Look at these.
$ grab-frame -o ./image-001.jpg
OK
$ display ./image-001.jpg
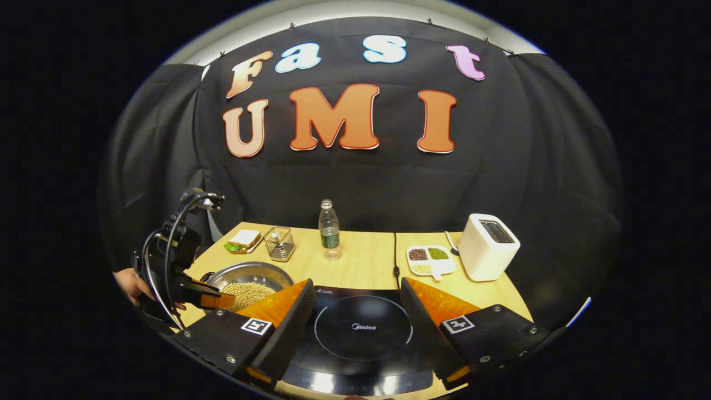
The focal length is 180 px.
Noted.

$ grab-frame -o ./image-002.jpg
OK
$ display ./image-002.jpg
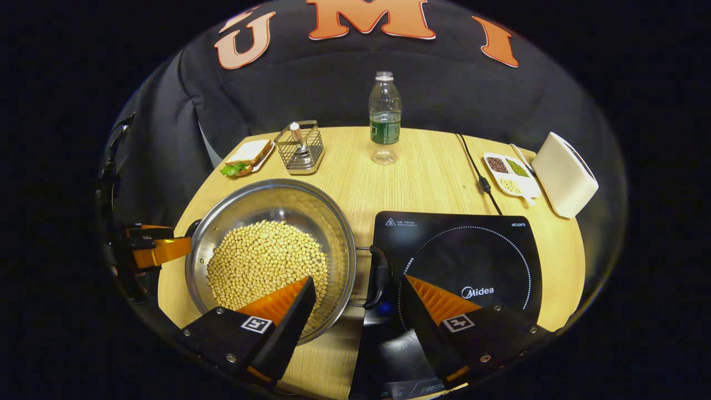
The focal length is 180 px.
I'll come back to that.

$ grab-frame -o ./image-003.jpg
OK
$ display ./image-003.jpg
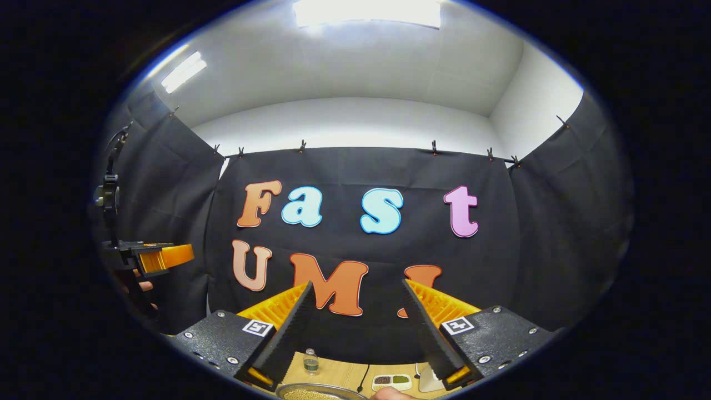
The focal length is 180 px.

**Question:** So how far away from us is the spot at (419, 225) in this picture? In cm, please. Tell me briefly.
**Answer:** Close to 53.2 centimeters.

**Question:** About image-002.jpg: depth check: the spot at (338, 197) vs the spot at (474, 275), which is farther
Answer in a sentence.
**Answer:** The spot at (338, 197) is farther.

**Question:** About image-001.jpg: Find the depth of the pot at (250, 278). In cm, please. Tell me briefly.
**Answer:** Looks like 39.3 centimeters.

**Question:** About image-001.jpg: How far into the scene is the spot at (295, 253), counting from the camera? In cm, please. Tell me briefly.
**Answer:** Maybe 59.3 centimeters.

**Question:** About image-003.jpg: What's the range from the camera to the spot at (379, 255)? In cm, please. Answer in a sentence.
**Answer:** The camera is 50.9 centimeters from the spot at (379, 255).

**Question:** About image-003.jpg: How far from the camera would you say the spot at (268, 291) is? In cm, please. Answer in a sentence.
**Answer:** That's 50.1 centimeters.

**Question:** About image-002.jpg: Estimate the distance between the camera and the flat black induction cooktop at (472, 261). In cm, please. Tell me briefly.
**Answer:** Around 18.3 centimeters.

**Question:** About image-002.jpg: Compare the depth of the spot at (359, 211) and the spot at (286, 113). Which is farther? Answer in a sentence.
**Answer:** The spot at (286, 113) is more distant.

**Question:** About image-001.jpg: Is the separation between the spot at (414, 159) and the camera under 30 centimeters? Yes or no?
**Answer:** No.

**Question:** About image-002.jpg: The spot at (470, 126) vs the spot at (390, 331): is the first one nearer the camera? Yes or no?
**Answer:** No.

